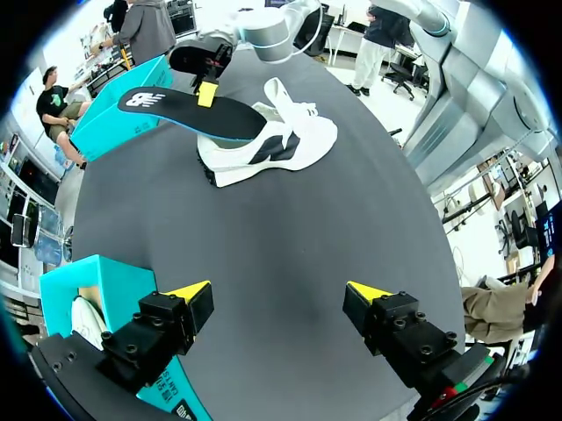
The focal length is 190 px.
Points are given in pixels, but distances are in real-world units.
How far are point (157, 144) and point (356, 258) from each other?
1.746ft

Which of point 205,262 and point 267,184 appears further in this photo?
point 267,184

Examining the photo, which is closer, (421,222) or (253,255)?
(253,255)

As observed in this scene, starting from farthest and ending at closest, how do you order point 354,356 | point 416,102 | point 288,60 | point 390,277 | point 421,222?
1. point 416,102
2. point 288,60
3. point 421,222
4. point 390,277
5. point 354,356

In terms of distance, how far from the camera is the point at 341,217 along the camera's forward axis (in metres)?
0.34

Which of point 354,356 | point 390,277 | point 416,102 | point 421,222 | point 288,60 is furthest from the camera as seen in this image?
point 416,102

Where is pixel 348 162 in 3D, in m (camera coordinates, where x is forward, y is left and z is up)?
(0.387, -0.155, 0.118)

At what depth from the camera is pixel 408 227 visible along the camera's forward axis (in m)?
0.34

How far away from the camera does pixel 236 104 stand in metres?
0.27

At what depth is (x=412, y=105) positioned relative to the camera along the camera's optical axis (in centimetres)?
199.2

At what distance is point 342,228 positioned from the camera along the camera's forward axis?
32.7cm

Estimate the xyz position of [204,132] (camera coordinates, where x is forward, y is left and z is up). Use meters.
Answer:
(0.228, 0.106, 0.117)

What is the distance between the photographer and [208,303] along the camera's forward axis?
0.303 ft

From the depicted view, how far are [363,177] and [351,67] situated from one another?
3263 millimetres

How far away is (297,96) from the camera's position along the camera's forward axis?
479 millimetres

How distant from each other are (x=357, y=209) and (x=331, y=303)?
0.19 m

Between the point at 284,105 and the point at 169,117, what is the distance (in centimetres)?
17.4

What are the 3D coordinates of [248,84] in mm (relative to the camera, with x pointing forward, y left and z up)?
(499, 102, 432)

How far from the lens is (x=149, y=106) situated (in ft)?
0.58

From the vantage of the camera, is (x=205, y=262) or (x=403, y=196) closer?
(x=205, y=262)

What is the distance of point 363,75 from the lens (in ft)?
4.72

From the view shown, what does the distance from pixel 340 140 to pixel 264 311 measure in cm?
40.5

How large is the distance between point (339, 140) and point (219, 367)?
53.6 cm
